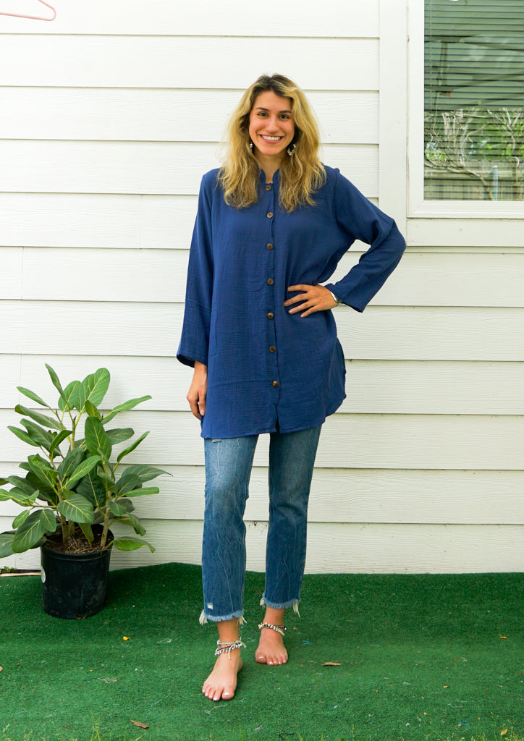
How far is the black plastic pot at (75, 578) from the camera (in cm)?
215.4
